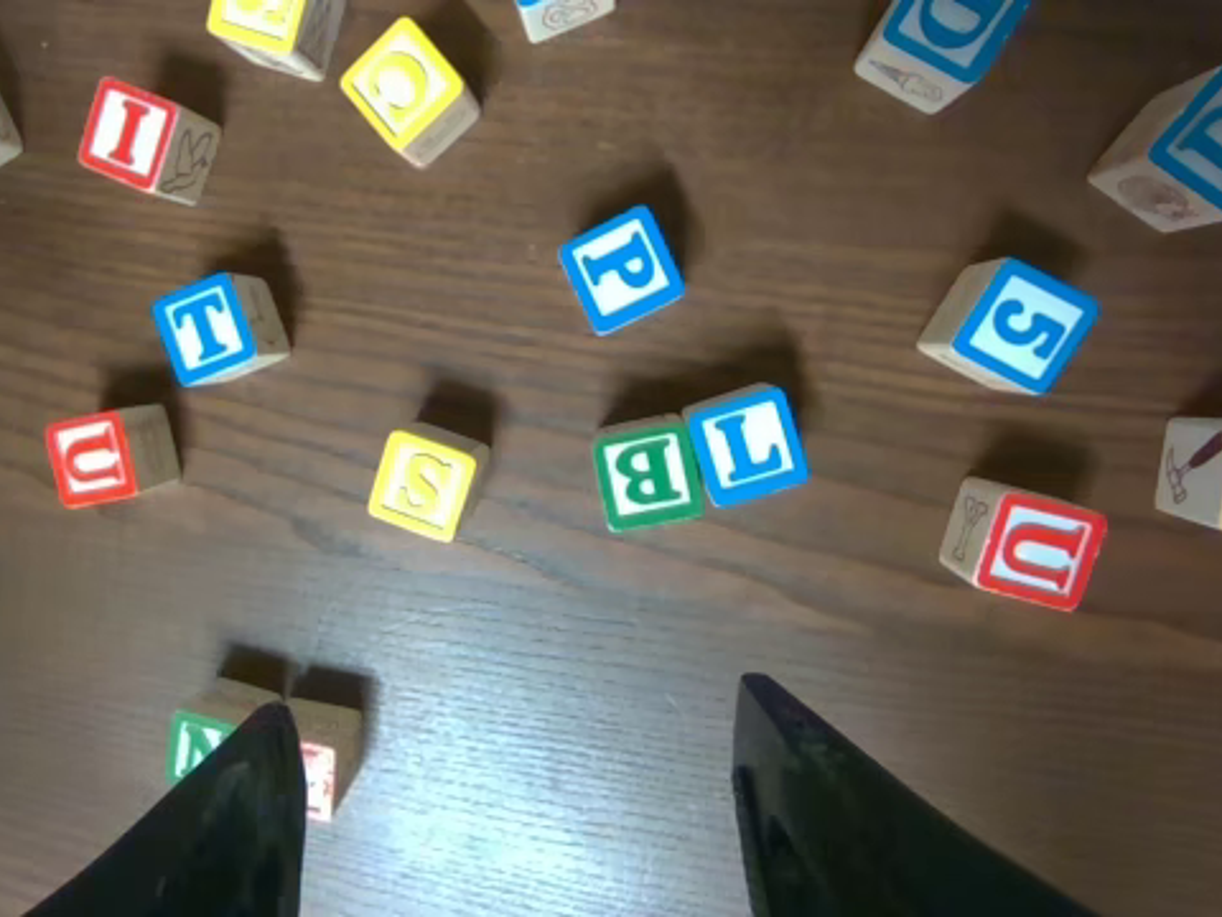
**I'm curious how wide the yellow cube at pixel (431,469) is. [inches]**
1.2 in.

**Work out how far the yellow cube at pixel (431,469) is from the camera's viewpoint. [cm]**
26.7 cm.

